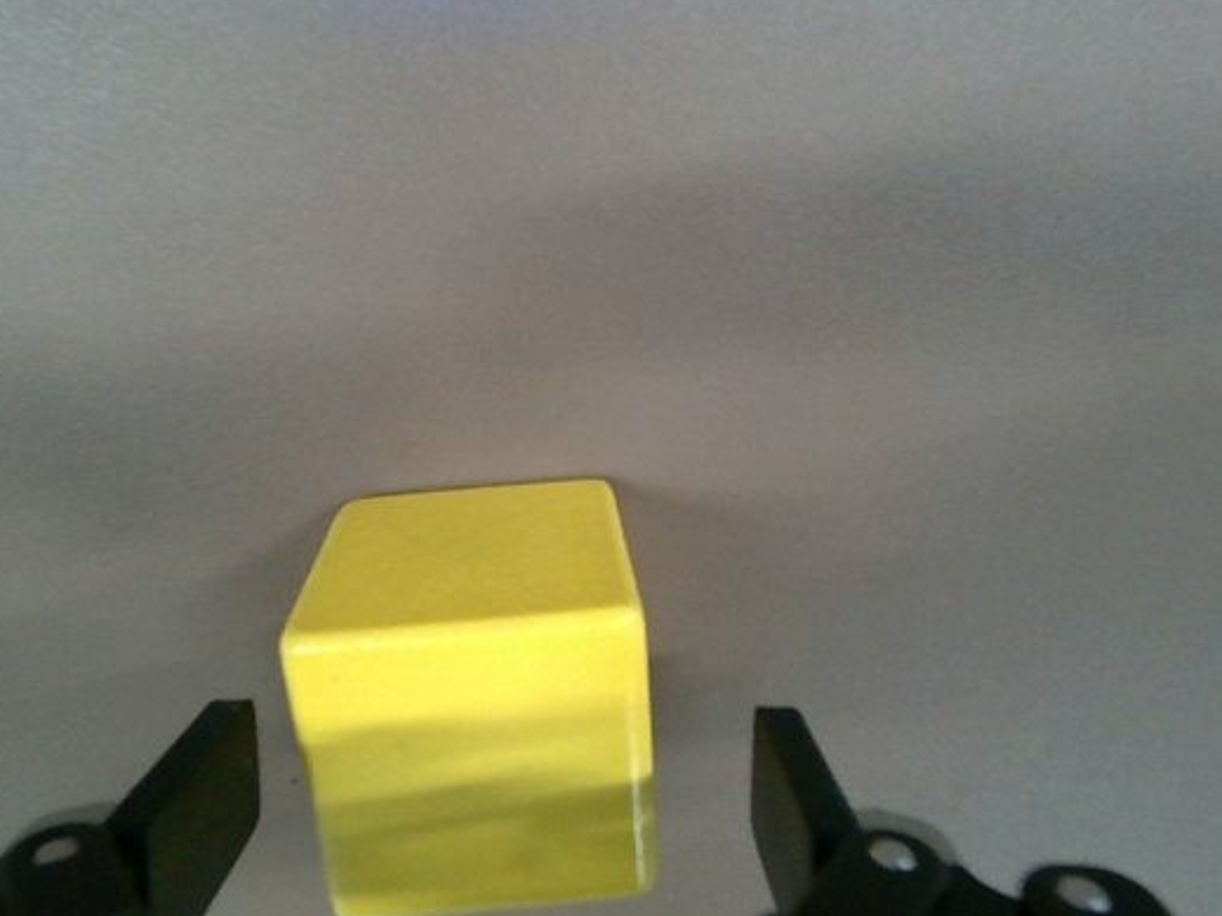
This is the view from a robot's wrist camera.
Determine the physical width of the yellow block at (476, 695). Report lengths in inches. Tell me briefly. The yellow block at (476, 695): about 2.0 inches.
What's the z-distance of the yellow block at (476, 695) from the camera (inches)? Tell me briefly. Approximately 5.0 inches.
